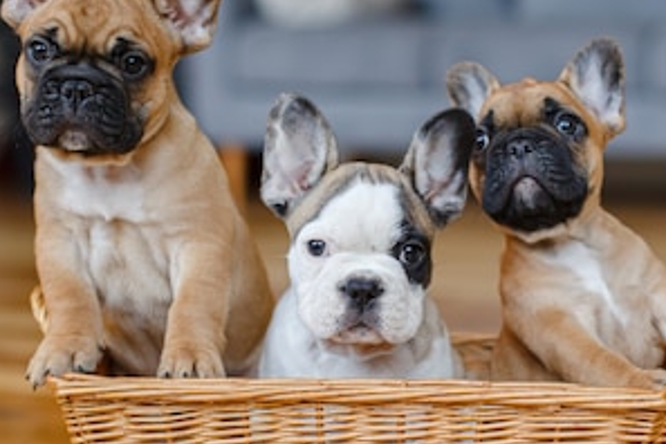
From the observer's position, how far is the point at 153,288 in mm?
1693

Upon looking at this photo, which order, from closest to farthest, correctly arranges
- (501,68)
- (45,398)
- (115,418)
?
(115,418)
(45,398)
(501,68)

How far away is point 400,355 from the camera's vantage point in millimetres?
1577

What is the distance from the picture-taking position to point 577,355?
1.56m

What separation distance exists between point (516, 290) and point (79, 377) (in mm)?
453

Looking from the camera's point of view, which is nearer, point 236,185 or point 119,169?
point 119,169

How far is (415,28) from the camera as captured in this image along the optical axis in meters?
4.84

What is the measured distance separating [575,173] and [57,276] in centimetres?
49

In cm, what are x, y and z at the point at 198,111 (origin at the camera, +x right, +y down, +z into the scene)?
(-39, -32, 510)

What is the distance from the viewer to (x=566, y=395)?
1356mm

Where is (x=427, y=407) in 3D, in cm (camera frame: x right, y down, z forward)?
(7, 15, 137)

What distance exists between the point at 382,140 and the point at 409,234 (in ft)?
11.1

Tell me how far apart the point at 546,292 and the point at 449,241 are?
2.66 metres

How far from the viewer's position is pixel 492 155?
157cm

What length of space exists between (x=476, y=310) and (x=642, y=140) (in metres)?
1.74

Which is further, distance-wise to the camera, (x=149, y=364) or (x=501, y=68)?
(x=501, y=68)

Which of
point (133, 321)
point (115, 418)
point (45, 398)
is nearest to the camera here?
point (115, 418)

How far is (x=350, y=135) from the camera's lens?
493cm

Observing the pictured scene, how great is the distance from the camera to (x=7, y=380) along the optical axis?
258 centimetres

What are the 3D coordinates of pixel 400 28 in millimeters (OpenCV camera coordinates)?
(187, -540, 4848)

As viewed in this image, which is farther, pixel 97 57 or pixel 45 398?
pixel 45 398

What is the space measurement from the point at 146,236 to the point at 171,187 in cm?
5

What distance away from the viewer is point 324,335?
1473 millimetres
